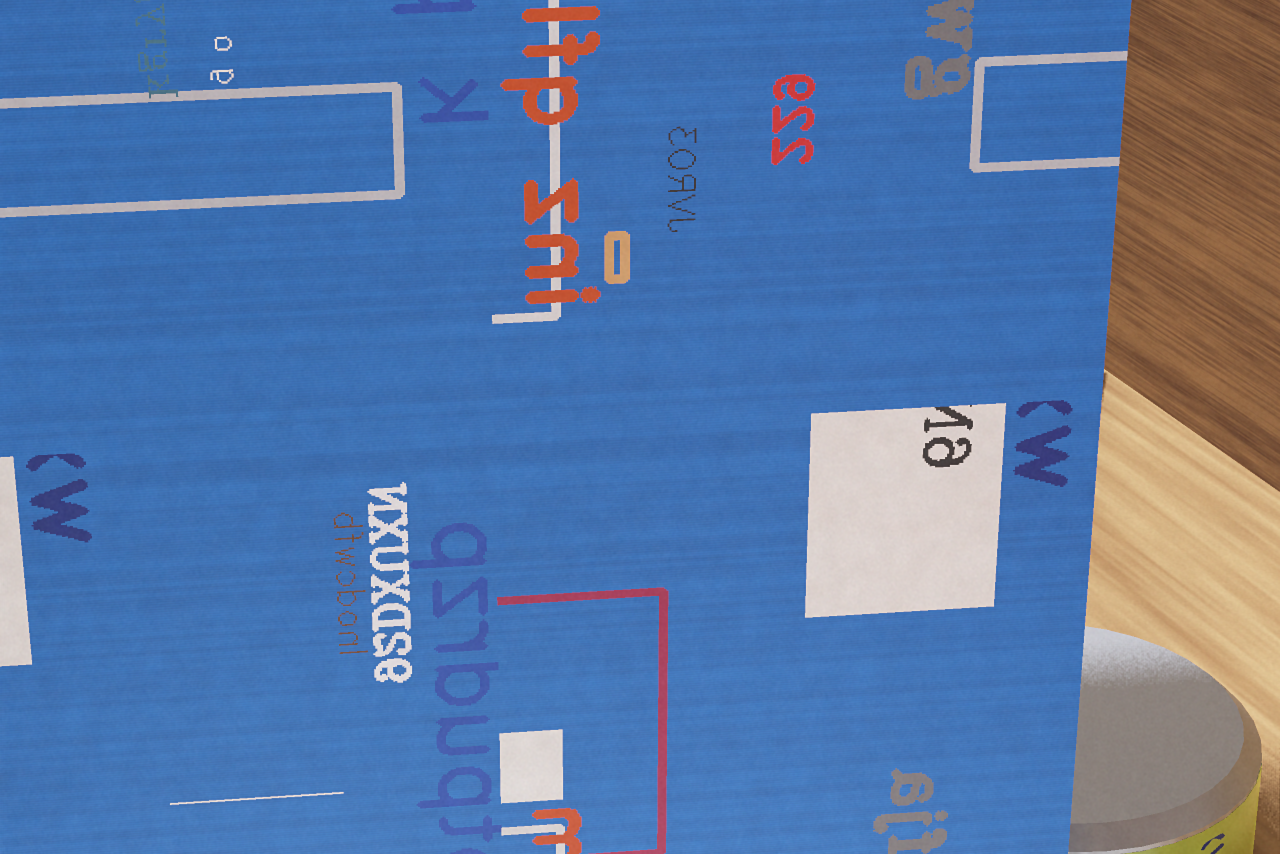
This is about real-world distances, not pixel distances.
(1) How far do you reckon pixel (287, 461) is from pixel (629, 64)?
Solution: 8.5cm.
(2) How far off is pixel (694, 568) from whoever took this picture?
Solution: 56.8cm.
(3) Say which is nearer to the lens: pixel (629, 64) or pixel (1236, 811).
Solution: Pixel (629, 64).
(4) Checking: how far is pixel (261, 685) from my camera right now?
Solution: 56.8cm.
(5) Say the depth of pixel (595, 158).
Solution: 53.2cm.
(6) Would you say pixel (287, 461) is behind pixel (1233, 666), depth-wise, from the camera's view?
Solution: No.
